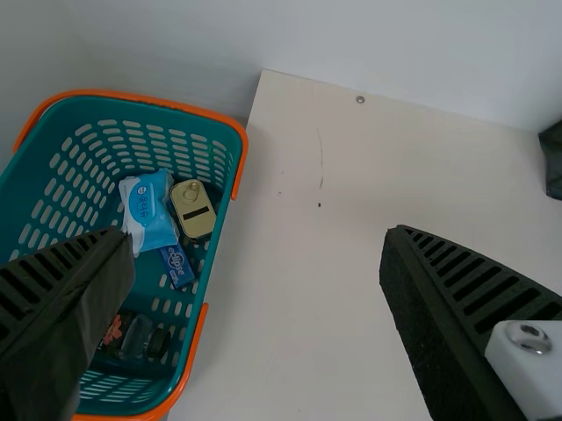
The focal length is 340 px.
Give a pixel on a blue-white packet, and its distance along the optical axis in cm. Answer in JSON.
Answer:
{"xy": [149, 210], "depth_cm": 53.9}

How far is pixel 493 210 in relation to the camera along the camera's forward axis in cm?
51.7

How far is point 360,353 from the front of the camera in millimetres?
414

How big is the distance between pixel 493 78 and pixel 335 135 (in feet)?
0.822

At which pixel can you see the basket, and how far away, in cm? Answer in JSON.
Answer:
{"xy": [230, 132], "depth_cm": 46.7}

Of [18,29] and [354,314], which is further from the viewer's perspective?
[18,29]

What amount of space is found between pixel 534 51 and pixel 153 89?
62.6cm

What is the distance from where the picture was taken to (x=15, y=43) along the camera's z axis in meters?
0.479

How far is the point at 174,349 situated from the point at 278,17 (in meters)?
0.512

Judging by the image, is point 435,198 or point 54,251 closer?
point 54,251

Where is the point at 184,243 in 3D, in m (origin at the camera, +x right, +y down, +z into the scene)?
(-0.160, 0.064, 0.571)

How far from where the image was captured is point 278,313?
422mm

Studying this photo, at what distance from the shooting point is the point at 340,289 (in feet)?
1.451

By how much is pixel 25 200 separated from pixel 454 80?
2.039 ft

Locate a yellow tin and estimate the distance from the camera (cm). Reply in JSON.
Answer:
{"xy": [192, 208], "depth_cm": 56.0}

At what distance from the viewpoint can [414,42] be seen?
1.584ft

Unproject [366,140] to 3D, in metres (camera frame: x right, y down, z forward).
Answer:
(0.135, -0.102, 0.541)

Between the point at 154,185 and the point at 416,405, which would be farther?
the point at 154,185

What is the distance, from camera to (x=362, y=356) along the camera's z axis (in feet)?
1.355

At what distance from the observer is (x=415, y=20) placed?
1.493ft
